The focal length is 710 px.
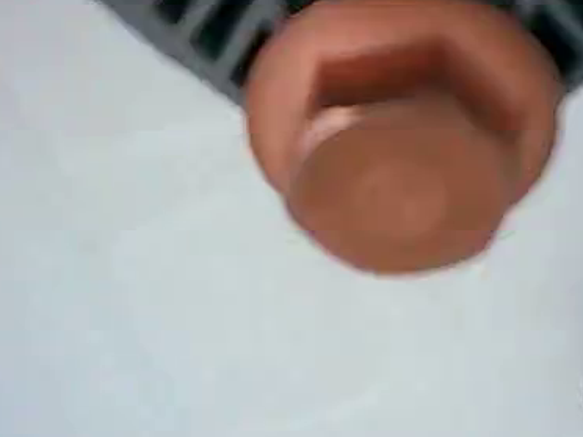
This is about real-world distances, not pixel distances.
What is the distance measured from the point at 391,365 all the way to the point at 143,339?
3.18 inches

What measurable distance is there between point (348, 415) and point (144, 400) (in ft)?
0.211

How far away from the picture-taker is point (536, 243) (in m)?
0.266

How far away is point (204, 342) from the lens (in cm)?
21.8

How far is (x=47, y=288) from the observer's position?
21.1cm

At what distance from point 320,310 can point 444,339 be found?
0.043 metres

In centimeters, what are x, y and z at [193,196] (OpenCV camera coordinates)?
(-3.3, -0.7, 23.7)

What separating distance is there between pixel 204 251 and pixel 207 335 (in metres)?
0.029

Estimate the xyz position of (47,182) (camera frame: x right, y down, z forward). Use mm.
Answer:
(-79, -12, 225)

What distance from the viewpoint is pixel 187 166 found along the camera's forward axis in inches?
9.50

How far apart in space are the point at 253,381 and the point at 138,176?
0.078m

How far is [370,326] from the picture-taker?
0.772ft

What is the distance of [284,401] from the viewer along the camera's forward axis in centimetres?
21.7

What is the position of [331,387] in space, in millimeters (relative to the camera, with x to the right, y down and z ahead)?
(13, 54, 223)

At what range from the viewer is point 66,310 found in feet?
0.688

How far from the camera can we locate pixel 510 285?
0.256 m

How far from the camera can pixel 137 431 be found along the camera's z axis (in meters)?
0.200

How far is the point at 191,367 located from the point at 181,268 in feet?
0.107
